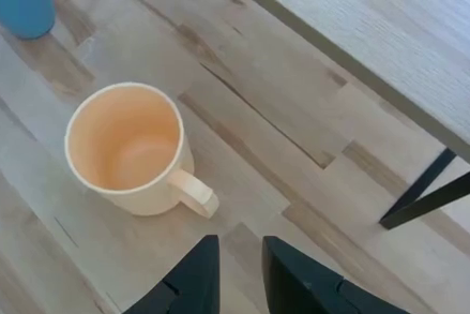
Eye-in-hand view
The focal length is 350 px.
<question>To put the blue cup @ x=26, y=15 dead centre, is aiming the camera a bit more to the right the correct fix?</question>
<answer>no</answer>
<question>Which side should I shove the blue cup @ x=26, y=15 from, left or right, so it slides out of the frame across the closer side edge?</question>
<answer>right</answer>
